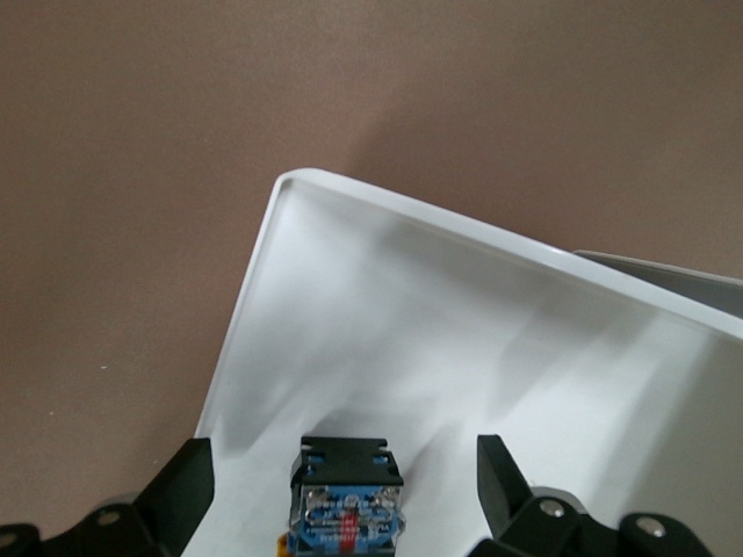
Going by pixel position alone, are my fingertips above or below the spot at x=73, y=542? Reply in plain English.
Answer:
The fingertips appear above the spot at x=73, y=542 in the image.
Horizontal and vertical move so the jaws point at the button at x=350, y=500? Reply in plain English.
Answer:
The sideways and vertical offset from the gripper's axis to the button at x=350, y=500 is 0.3 centimetres to the right and 0.5 centimetres down.
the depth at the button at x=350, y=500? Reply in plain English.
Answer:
Measured from the camera, the button at x=350, y=500 is 13.8 centimetres away.
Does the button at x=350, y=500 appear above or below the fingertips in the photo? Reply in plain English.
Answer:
The button at x=350, y=500 appears below the fingertips in the photo.
